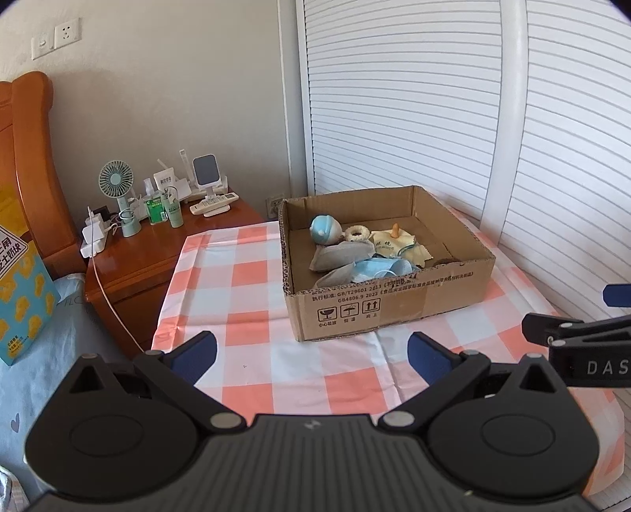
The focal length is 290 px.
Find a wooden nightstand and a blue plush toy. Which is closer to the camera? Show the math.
Wooden nightstand: at (158, 252), depth: about 61.7 cm
Blue plush toy: at (324, 229), depth: about 43.9 cm
Depths: 43.9 < 61.7
Closer: blue plush toy
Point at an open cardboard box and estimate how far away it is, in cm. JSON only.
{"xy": [394, 303], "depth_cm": 31.6}
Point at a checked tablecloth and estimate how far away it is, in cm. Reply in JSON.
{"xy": [252, 378], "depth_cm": 29.8}
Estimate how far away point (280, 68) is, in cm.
87.2
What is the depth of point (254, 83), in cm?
86.3
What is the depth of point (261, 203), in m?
1.133
